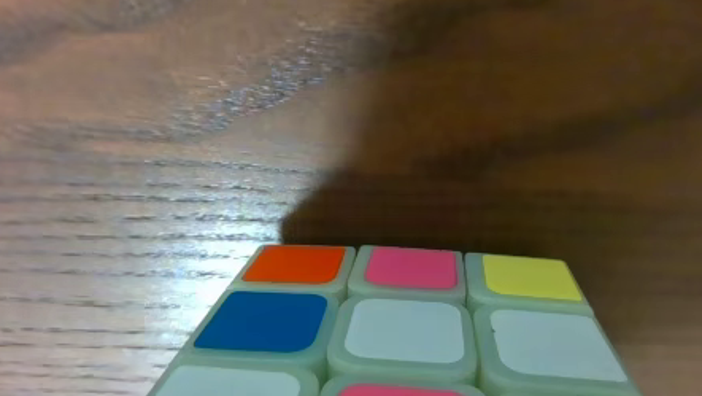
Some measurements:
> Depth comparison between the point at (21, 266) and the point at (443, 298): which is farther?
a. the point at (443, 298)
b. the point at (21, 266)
b
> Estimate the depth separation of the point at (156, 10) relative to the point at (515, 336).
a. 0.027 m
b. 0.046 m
a
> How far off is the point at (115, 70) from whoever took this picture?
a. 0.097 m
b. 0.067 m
a
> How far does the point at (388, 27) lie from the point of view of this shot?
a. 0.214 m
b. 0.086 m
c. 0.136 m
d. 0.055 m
b
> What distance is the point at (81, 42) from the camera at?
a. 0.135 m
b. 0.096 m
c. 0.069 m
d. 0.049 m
b
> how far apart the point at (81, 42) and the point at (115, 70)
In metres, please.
0.007 m
